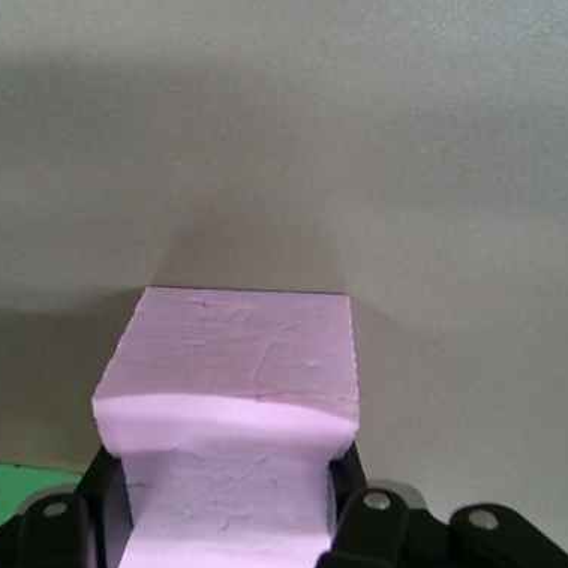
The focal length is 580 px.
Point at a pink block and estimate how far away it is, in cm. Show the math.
Position in the image: (227, 397)
Edges: (102, 438), (346, 448)
Size in pixels = √((346 - 102)² + (448 - 438)²) = 244 px
Physical size ≈ 5.5 cm
Depth = focal length · physical size / size in pixels = 580 · 5.5 / 244 = 13.1 cm
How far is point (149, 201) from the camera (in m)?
0.174
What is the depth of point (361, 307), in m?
0.183
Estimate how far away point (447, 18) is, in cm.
15.5
